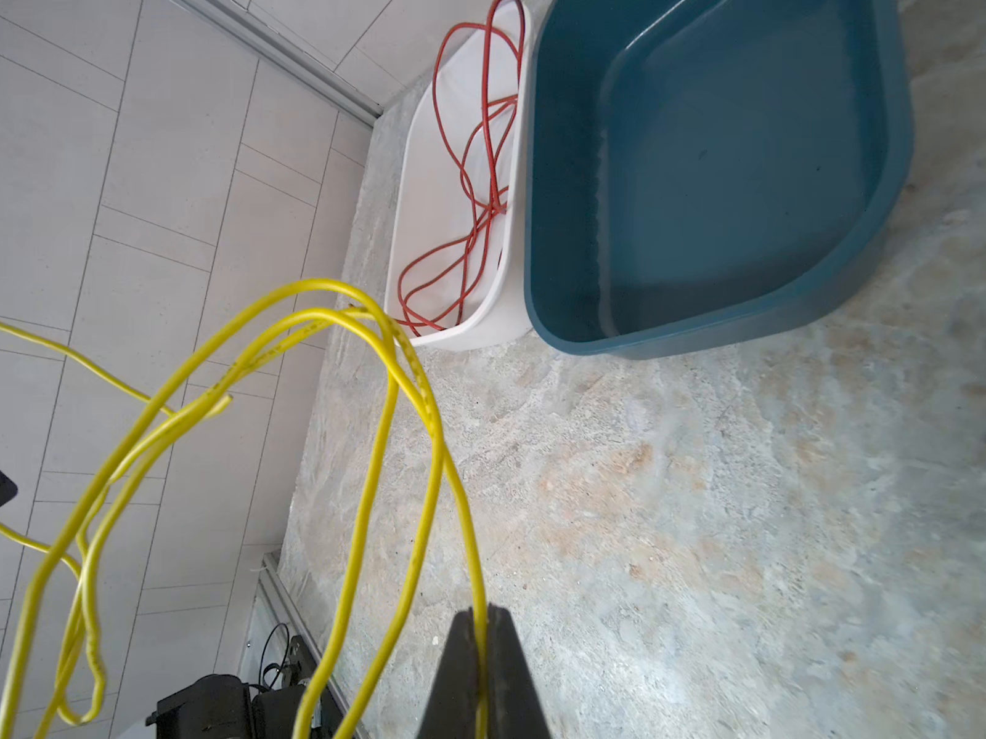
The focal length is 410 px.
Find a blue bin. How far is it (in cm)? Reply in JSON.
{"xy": [721, 124], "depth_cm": 23.9}
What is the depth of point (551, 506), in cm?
28.8
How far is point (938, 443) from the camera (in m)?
0.159
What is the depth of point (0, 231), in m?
0.489
